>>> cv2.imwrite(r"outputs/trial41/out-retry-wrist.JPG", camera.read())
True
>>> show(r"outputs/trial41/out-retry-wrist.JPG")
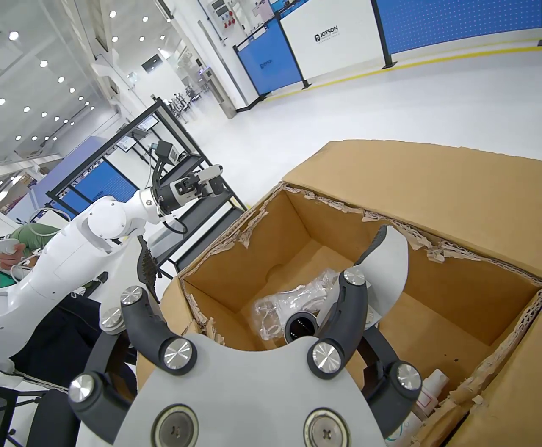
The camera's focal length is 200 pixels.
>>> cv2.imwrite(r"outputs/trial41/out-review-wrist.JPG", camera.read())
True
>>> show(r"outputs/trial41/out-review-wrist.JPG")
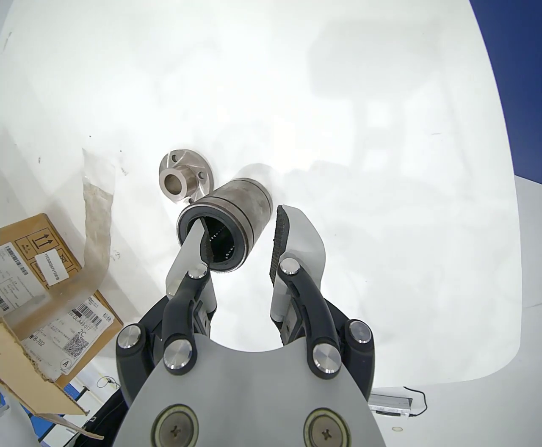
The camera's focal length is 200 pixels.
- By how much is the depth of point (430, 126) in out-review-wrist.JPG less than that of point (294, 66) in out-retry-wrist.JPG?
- 319 centimetres
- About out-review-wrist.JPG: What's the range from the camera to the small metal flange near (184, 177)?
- 17 centimetres
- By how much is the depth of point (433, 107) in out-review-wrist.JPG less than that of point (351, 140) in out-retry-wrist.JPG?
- 19 centimetres
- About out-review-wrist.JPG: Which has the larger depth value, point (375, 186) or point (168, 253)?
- point (168, 253)
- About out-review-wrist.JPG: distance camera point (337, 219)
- 17 centimetres
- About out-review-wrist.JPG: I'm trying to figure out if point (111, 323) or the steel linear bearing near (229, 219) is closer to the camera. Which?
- the steel linear bearing near (229, 219)
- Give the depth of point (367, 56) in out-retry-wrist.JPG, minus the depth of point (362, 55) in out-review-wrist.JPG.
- 231 centimetres
